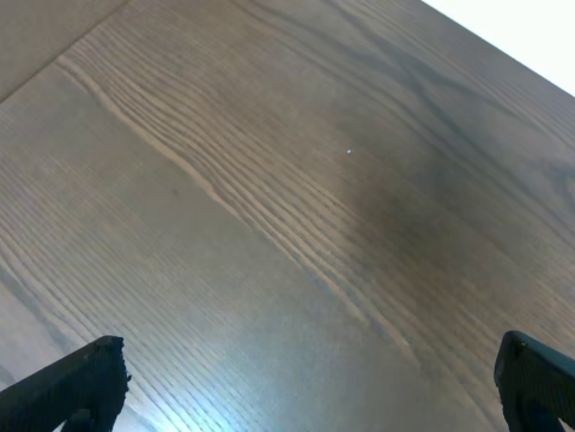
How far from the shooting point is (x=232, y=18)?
1.546ft

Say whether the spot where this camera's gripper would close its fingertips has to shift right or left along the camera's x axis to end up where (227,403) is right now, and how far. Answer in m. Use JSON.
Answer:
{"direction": "left", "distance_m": 0.056}

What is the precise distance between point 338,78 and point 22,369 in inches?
16.84

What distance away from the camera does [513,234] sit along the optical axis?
0.390 meters

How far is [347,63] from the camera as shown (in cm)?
45.2

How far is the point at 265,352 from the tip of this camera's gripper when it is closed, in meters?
0.278

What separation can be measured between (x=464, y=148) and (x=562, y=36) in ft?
0.497

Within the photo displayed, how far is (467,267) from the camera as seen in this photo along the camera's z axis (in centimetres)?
38.0

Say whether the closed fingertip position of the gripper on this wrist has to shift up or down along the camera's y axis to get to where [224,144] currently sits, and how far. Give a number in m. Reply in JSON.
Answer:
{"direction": "up", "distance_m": 0.110}

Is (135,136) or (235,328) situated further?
(135,136)

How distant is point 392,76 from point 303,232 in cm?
21.5

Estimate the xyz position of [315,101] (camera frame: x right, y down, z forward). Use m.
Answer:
(0.032, -0.129, 0.437)

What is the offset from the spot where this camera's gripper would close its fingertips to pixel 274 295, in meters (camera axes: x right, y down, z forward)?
(-0.015, 0.042, 0.277)

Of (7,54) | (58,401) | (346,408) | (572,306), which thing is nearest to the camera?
(58,401)

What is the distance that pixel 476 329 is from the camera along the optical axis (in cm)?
36.2

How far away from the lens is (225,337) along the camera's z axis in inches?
14.23

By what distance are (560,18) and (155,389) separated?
1.752 feet

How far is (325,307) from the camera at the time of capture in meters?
0.369

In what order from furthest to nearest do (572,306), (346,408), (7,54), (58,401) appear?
1. (7,54)
2. (572,306)
3. (346,408)
4. (58,401)

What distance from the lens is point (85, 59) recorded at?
0.452 m

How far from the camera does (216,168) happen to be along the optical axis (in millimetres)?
412

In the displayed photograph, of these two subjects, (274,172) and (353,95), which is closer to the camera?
(274,172)

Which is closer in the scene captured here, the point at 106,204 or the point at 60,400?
the point at 60,400

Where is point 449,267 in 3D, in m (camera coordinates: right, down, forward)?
(0.162, 0.051, 0.380)

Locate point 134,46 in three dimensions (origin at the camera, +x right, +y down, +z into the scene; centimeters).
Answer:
(-17.7, -19.7, 45.8)

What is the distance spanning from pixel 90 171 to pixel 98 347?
370mm

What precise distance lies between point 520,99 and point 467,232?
0.592ft
